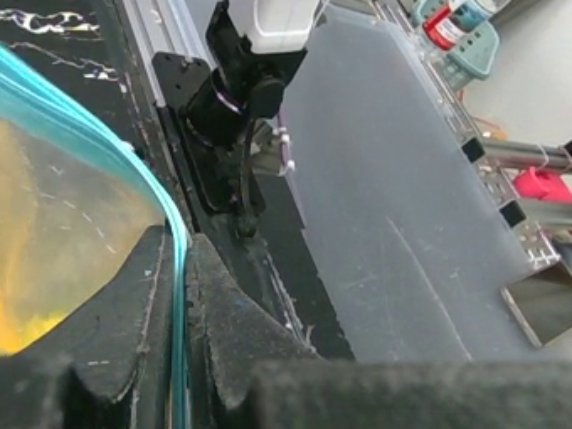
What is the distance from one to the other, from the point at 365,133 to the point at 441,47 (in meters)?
0.312

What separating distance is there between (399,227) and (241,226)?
0.772ft

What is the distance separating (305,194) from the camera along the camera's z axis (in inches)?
27.65

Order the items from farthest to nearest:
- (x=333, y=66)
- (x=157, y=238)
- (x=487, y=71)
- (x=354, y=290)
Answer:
(x=487, y=71) > (x=333, y=66) > (x=354, y=290) > (x=157, y=238)

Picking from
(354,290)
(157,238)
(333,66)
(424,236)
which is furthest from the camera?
(333,66)

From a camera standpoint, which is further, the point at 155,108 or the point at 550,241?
the point at 550,241

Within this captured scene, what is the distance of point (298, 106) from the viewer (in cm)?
79.1

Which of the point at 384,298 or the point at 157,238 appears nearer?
the point at 157,238

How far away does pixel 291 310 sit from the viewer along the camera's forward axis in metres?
0.594

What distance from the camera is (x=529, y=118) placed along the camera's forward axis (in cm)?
236.9

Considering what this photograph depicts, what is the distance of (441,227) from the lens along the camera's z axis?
826mm

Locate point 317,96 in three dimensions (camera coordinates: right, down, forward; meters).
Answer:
(0.037, -0.147, 0.828)

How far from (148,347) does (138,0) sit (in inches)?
27.63

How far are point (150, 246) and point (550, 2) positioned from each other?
249.7 centimetres

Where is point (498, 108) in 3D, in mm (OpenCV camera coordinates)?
(747, -381, 2449)

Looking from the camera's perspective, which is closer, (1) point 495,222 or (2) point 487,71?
(1) point 495,222

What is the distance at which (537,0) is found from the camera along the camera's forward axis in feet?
7.730

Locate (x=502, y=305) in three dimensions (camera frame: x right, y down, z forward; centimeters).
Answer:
(24.4, 10.2, 80.9)

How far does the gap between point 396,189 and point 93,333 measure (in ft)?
2.456

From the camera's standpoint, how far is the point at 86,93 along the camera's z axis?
1.942 feet

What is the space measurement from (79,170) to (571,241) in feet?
3.604

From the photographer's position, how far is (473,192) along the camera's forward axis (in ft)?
3.033

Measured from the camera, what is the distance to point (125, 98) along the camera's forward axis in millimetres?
620
